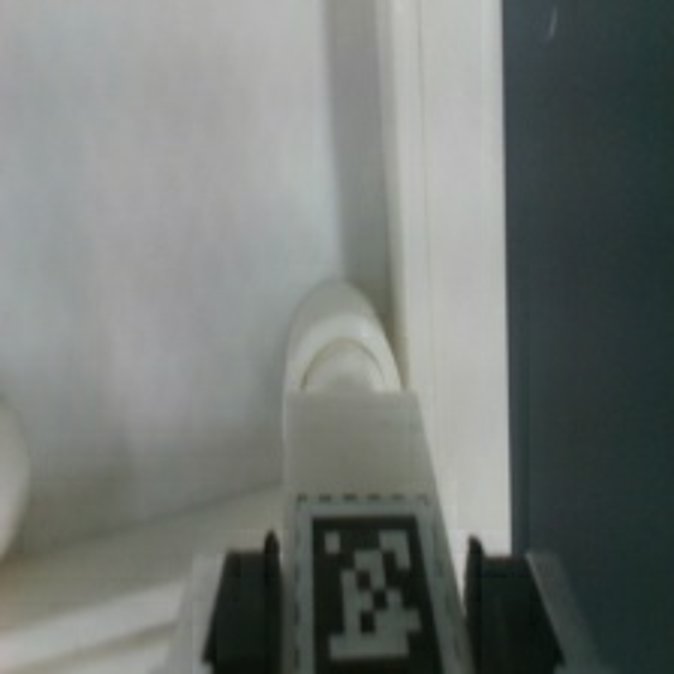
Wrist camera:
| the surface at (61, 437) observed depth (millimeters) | 148 |
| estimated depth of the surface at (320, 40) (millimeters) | 139 |
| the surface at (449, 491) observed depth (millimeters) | 134 |
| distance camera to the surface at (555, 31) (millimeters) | 146 |
